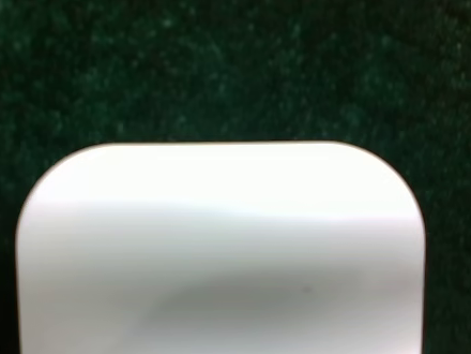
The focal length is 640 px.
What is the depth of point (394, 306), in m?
0.093
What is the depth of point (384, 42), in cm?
10.9
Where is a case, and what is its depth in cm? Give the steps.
Position in the image: (218, 316)
Opposite edges: (19, 325), (422, 325)
Span in the image = 422 - 19 = 403 px
Physical span ≈ 5.8 cm
Depth = focal length * physical span / span in the image = 640 * 5.8 / 403 = 9.2 cm
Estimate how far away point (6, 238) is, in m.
0.117
